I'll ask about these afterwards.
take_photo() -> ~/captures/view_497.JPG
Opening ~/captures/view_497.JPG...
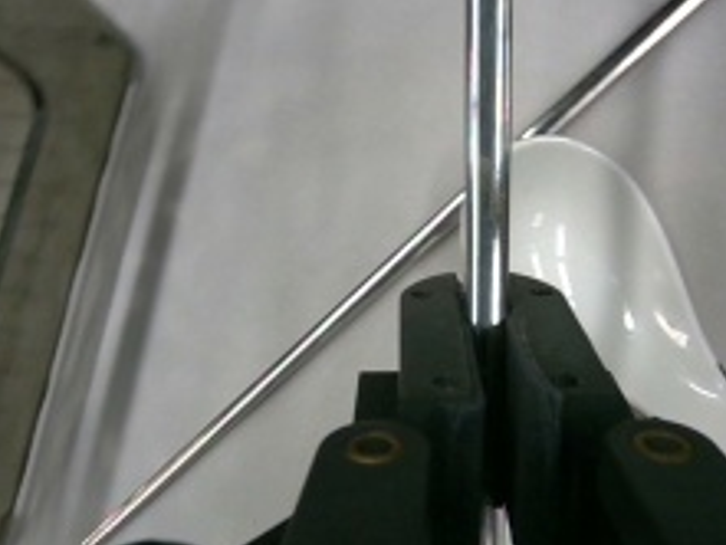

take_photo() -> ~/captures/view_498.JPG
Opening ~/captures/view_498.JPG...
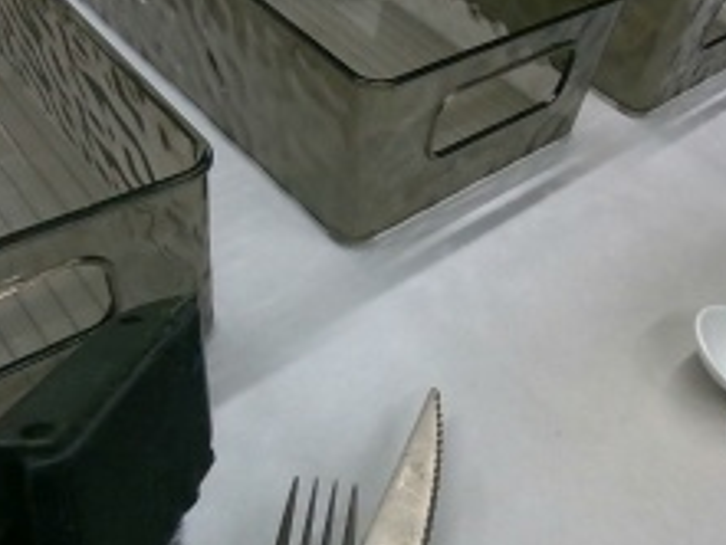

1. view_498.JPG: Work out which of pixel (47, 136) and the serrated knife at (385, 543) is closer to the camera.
the serrated knife at (385, 543)
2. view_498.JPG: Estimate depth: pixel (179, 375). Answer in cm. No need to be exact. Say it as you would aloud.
nine centimetres
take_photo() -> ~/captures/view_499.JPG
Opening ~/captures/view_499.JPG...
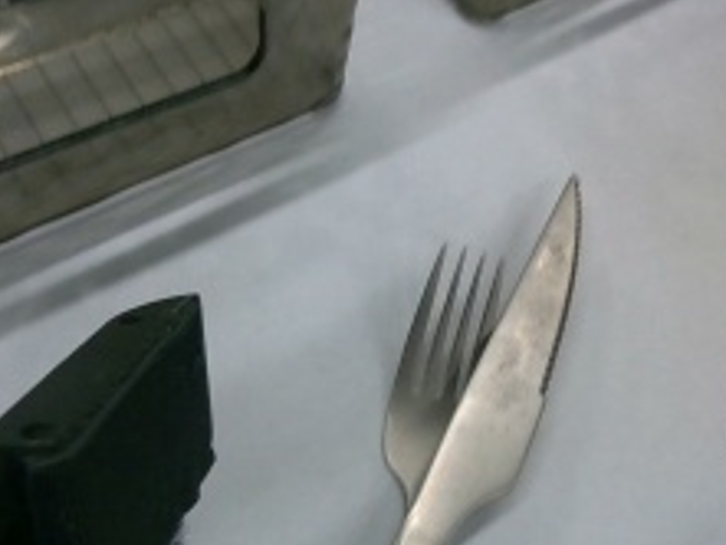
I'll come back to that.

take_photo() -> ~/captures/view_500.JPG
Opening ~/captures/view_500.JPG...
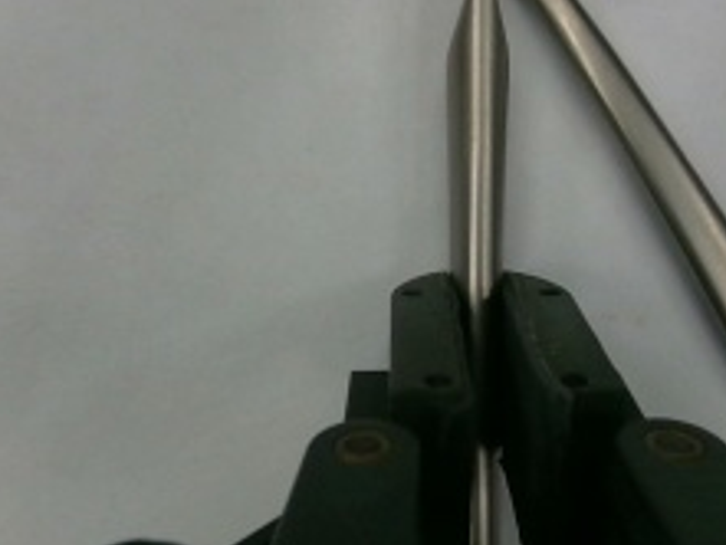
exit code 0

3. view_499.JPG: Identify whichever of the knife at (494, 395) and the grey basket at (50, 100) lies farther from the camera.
the grey basket
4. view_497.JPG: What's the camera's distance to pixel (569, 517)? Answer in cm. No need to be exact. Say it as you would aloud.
seven centimetres
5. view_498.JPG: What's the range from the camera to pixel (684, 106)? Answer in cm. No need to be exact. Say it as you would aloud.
thirty-eight centimetres
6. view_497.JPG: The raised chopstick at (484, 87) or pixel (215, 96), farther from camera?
pixel (215, 96)
